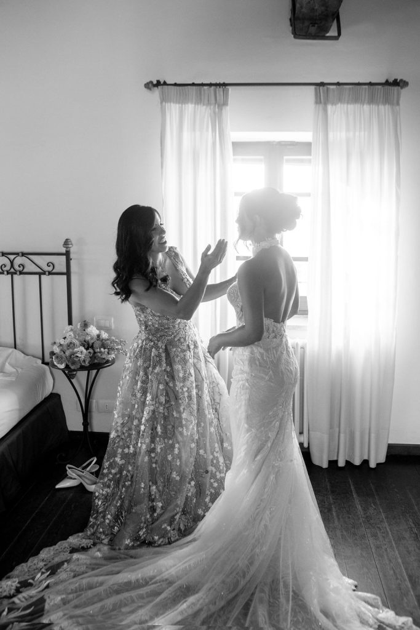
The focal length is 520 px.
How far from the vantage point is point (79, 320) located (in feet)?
12.9

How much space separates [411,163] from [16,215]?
284cm

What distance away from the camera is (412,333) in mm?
3715

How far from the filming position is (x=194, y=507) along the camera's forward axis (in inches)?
105

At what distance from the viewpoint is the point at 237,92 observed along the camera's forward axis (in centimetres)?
358

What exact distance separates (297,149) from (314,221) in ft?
2.31

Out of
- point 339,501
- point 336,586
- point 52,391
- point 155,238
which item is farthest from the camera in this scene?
point 52,391

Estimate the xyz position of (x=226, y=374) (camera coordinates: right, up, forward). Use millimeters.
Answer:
(115, -414, 3613)

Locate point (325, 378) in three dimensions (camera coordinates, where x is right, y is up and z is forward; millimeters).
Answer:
(790, -435, 3572)

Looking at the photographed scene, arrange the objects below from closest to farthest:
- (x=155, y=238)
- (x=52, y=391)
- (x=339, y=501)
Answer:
1. (x=155, y=238)
2. (x=339, y=501)
3. (x=52, y=391)

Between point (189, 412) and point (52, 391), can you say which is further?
point (52, 391)

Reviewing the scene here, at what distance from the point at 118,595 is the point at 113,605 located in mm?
47

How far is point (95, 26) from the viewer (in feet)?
11.9

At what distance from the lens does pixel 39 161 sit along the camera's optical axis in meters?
3.78

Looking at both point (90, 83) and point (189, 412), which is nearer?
point (189, 412)

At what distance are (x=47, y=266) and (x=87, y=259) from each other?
0.31m

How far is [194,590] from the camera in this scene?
7.00ft

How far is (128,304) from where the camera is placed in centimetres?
382

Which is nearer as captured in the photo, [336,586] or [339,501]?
[336,586]

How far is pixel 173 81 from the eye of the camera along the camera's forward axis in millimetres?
3596

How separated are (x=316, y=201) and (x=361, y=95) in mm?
731

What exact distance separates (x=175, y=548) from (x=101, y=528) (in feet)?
1.43

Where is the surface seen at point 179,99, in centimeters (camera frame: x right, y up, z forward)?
(-20, 143, 347)
